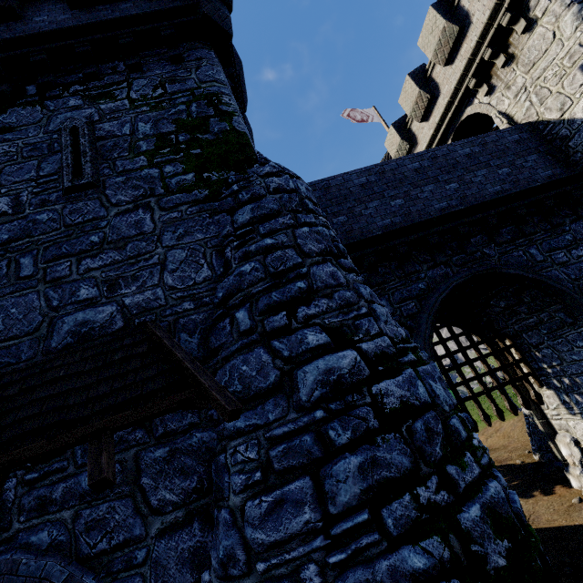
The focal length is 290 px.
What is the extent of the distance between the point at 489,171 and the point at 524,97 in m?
3.52

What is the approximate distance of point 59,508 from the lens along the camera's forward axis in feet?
11.7

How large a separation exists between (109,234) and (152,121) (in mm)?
2915

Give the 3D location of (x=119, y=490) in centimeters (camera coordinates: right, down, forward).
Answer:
(-214, 248, 363)

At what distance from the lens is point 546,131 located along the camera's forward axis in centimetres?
980

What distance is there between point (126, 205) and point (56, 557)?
5.10 m

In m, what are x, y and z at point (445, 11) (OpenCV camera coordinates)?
(5.95, -10.79, 11.23)

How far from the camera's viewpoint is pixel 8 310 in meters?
4.61

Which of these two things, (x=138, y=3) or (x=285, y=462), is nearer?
(x=285, y=462)

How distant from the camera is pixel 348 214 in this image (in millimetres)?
8680

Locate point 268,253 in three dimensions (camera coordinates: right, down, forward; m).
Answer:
(-0.38, -0.61, 4.72)

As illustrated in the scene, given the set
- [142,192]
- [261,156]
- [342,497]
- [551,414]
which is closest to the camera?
[342,497]

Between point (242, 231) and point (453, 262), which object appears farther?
point (453, 262)

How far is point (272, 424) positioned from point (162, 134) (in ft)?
20.1

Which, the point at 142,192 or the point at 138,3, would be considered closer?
the point at 142,192

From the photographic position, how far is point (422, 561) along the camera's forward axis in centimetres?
265

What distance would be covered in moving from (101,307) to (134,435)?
2.04 m

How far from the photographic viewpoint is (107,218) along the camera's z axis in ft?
17.4

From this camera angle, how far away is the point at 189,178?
564 centimetres

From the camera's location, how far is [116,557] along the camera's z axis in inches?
133

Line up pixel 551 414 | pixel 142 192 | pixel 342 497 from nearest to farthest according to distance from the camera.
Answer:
pixel 342 497
pixel 142 192
pixel 551 414

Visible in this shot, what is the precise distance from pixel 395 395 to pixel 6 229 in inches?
275

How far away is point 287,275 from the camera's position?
14.6ft
